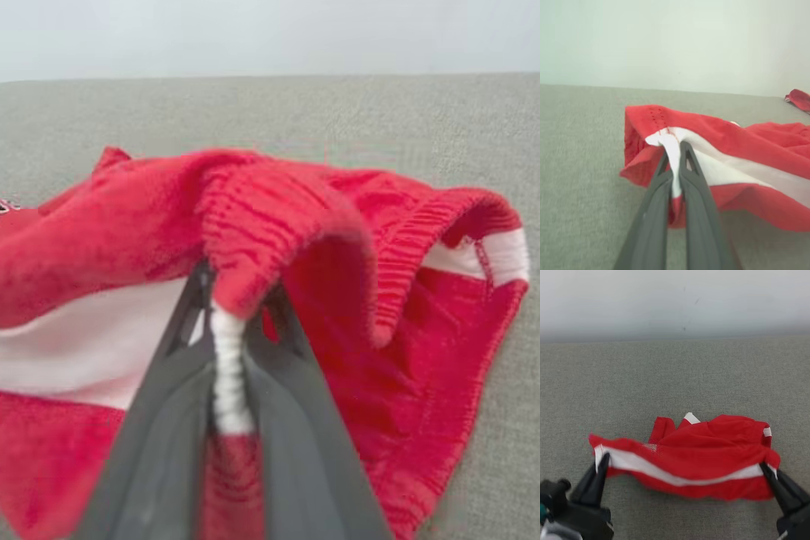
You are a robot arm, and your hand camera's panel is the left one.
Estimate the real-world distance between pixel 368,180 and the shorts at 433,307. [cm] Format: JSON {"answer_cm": 5.3}
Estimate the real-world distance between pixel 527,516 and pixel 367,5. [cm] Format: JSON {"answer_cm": 51.7}
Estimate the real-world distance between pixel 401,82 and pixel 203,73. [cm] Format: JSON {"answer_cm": 34.4}
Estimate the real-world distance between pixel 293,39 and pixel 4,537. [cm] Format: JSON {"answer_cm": 55.3}
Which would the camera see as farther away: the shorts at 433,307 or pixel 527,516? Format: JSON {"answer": "shorts at 433,307"}
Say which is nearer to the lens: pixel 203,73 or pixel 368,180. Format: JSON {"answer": "pixel 368,180"}
